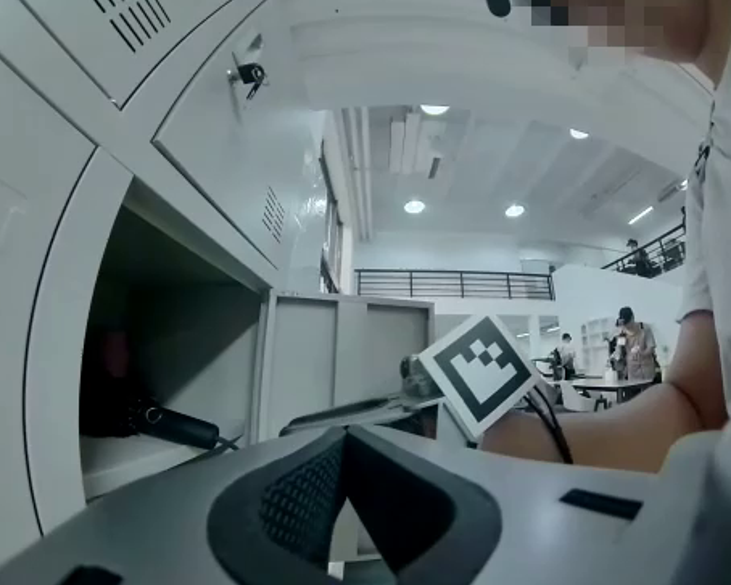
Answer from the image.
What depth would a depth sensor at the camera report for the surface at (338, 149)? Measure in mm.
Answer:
4040
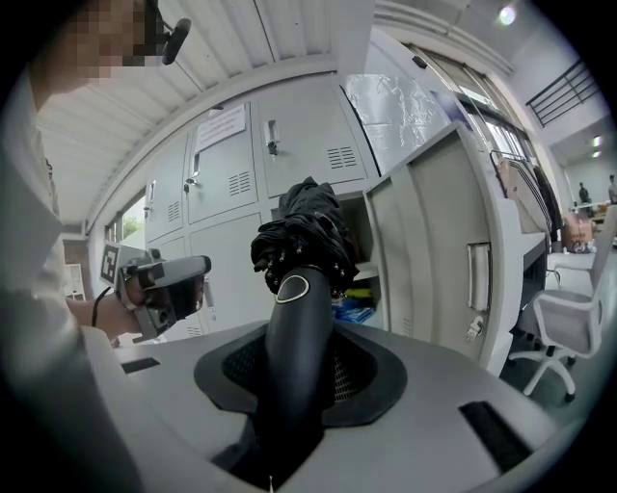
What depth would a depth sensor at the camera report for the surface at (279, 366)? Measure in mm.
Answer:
64
